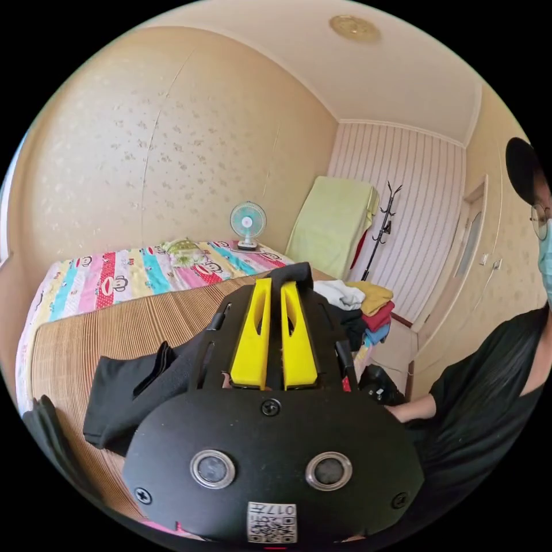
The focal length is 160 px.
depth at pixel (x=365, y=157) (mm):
1835
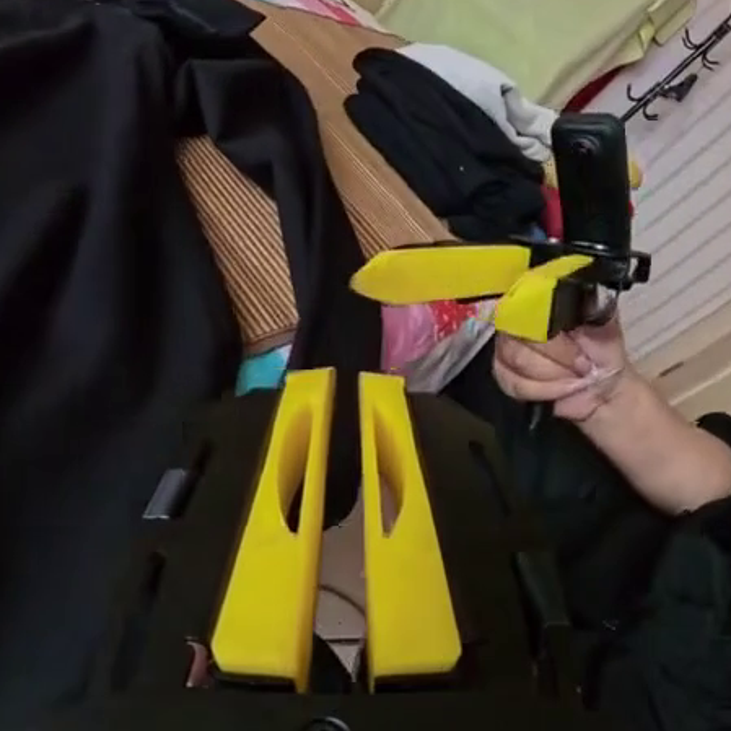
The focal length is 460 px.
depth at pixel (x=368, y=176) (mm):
601
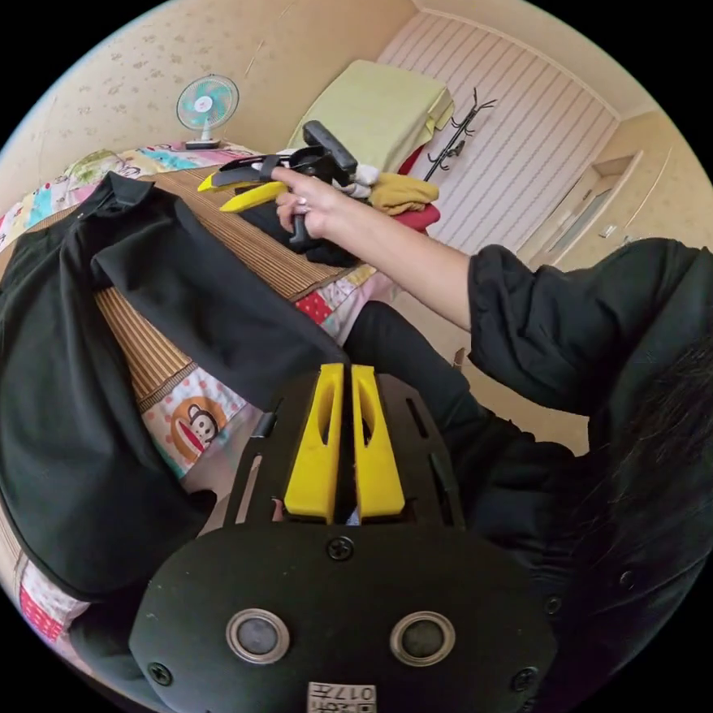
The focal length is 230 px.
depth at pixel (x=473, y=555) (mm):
40
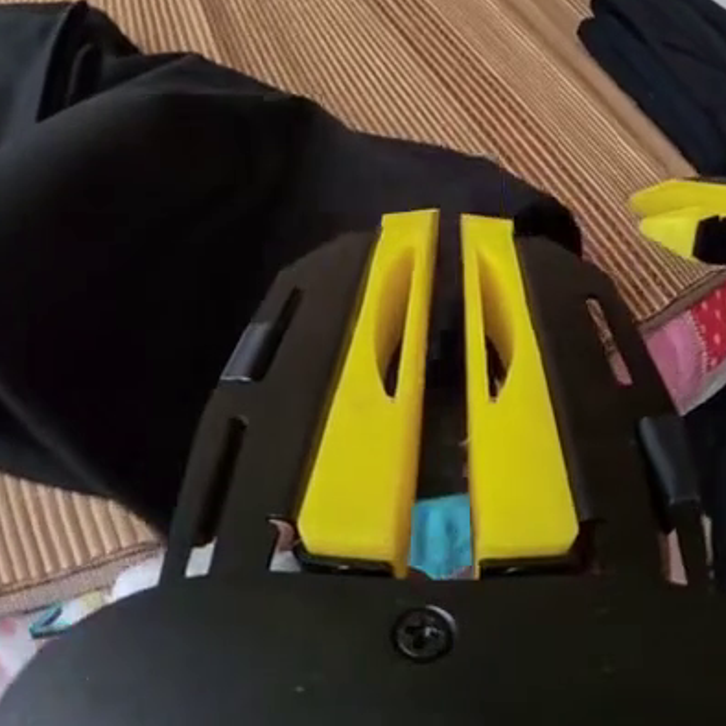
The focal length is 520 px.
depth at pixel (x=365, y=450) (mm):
78
